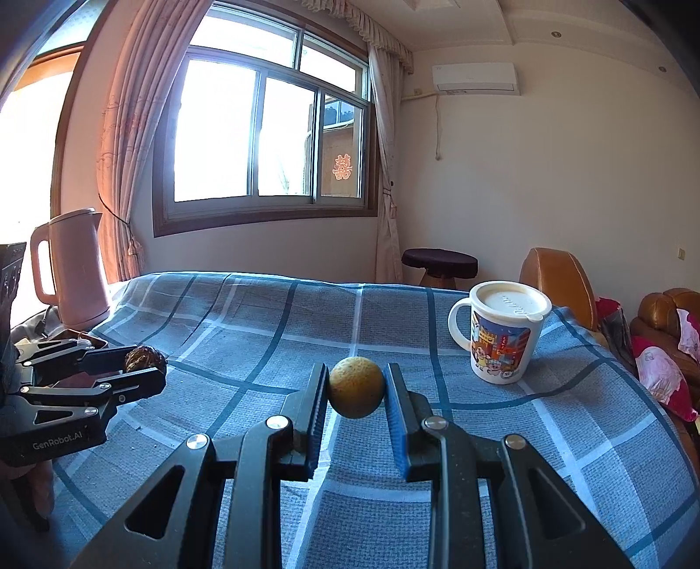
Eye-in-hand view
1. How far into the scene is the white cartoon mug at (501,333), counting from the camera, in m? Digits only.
0.24
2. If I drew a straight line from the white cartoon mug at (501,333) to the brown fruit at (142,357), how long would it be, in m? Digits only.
0.31
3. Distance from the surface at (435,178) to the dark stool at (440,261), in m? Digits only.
0.92
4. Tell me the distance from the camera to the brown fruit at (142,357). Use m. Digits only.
0.14
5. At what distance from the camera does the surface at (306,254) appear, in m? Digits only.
1.81
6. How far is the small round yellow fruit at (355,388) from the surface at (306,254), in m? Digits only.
1.77
